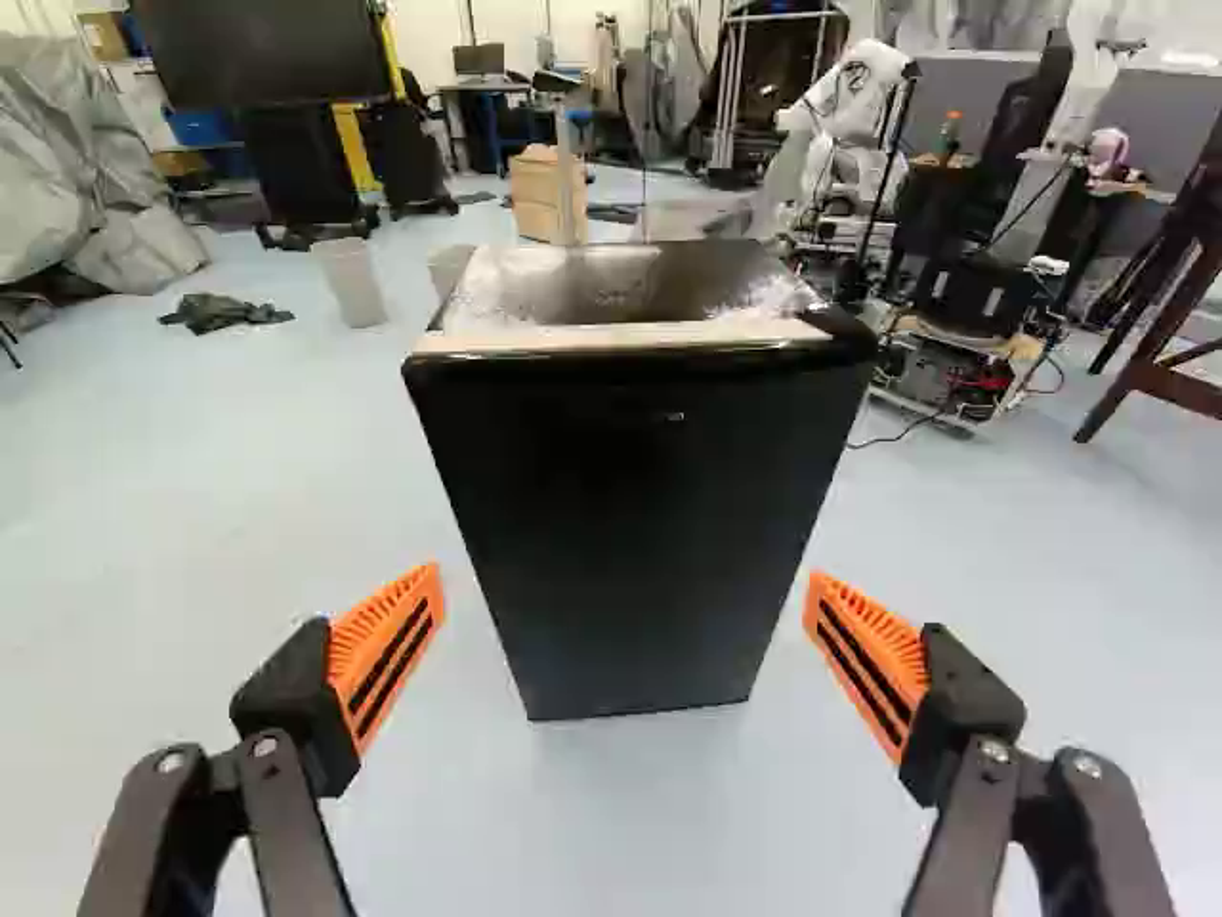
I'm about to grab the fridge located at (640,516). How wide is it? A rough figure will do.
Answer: Edge to edge, the fridge located at (640,516) spans 459 mm.
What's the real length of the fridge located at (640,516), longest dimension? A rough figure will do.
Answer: The actual length of the fridge located at (640,516) is close to 862 mm.
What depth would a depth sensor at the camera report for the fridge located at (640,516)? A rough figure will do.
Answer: The camera's distance to the fridge located at (640,516) comes out to 571 mm.
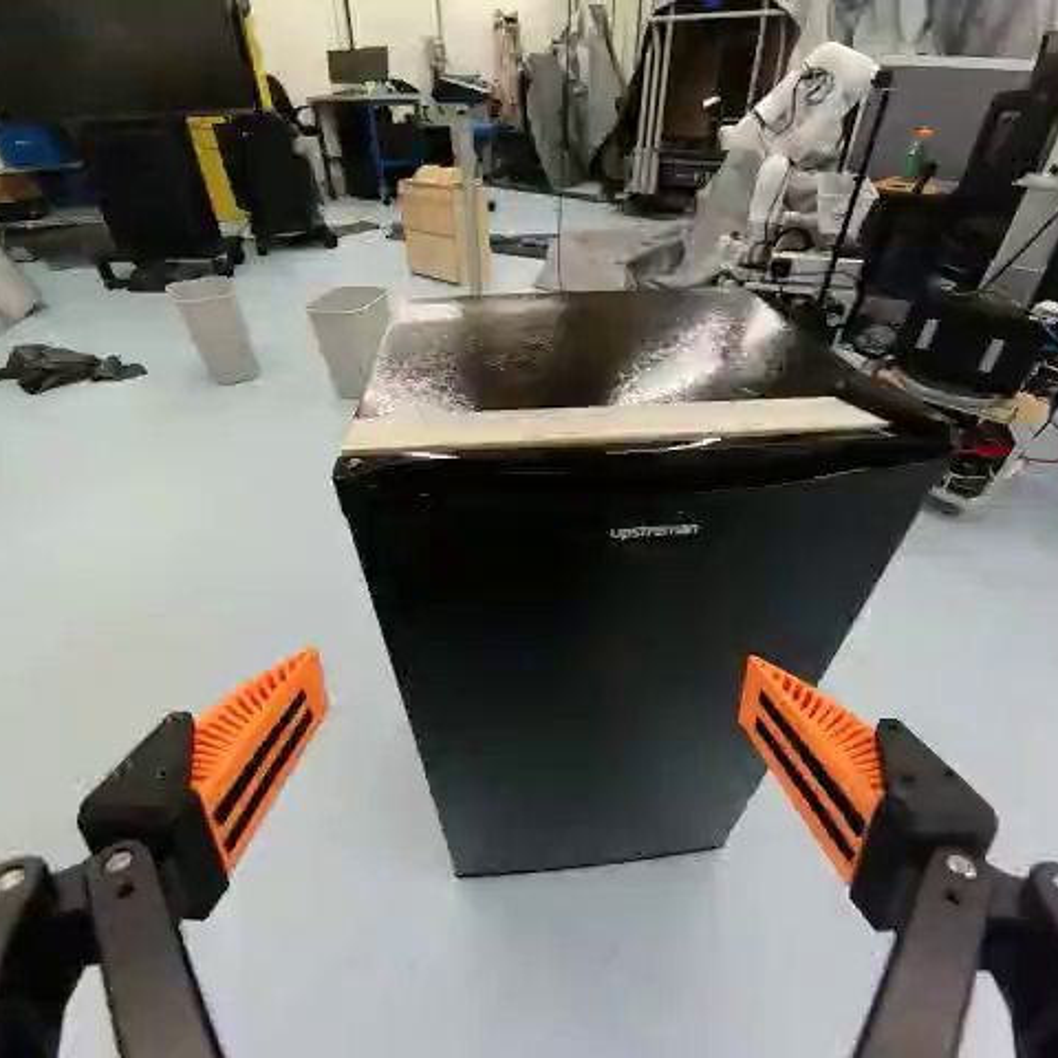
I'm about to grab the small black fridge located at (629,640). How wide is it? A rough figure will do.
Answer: Edge to edge, the small black fridge located at (629,640) spans 460 mm.
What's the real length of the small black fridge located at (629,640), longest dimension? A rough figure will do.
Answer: The actual length of the small black fridge located at (629,640) is close to 866 mm.
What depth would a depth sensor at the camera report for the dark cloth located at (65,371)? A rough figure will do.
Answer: The camera's distance to the dark cloth located at (65,371) comes out to 2413 mm.
